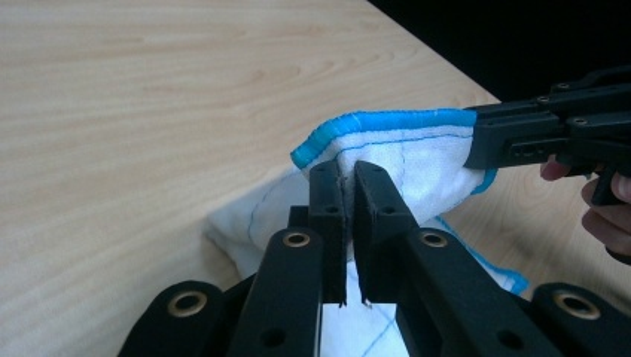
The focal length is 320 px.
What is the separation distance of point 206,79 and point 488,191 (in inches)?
10.00

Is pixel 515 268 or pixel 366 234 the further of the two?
pixel 515 268

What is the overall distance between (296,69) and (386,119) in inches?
8.64

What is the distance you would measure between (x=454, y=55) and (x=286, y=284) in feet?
2.163

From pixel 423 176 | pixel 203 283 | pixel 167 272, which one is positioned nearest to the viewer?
pixel 203 283

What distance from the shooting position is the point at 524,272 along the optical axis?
0.230 m

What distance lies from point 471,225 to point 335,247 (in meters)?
0.200

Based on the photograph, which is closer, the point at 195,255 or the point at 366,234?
the point at 366,234

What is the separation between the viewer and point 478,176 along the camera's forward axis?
15.7 centimetres

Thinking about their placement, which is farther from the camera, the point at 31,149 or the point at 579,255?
the point at 579,255

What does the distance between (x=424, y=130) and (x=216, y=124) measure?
14.8 centimetres

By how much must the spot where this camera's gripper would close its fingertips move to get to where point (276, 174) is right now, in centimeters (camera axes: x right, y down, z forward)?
(-3.5, -1.0, 9.3)

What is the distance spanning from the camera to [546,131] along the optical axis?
0.143 m

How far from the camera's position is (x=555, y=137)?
0.143 m

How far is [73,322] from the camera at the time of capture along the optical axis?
0.121 meters

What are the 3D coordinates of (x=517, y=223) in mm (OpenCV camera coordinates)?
(168, 37, 267)

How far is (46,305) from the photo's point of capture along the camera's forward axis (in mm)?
122

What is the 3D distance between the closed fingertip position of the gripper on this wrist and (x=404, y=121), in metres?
0.034

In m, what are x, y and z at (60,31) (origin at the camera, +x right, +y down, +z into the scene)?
(-0.177, -0.102, 0.222)

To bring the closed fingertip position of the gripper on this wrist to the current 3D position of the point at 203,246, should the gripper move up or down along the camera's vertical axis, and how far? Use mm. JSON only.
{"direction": "down", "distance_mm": 26}

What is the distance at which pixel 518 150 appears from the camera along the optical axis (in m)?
0.147

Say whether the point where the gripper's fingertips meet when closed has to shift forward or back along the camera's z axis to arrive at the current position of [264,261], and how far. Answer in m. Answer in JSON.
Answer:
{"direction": "back", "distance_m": 0.049}

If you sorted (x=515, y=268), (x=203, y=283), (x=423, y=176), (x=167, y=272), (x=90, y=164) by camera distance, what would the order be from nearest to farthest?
(x=203, y=283) → (x=423, y=176) → (x=167, y=272) → (x=90, y=164) → (x=515, y=268)

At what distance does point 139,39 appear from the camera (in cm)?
24.8

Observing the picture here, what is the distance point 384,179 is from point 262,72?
22.0 cm

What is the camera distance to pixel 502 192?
0.948 feet

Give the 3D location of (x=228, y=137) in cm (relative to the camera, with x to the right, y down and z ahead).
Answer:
(-5.7, -2.7, 21.3)
